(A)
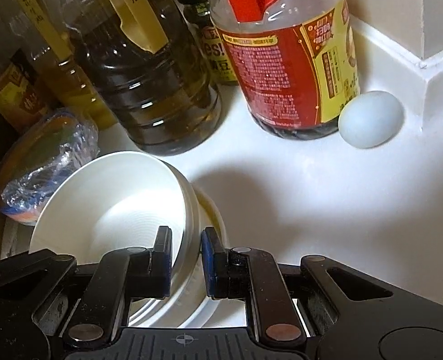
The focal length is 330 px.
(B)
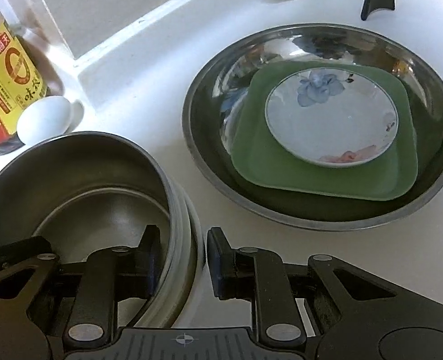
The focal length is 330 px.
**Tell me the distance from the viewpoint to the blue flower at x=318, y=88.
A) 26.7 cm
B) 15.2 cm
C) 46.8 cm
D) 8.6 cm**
A)

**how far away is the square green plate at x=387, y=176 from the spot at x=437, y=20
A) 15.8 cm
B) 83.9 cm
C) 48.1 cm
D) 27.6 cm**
D)

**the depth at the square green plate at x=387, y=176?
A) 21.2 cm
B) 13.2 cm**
A)

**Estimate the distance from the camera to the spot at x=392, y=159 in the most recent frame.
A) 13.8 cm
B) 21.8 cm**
B)

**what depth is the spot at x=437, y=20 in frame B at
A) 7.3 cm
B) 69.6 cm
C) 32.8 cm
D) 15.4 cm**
C)

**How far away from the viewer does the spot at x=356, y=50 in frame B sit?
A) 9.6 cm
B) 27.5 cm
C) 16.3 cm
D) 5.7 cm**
B)

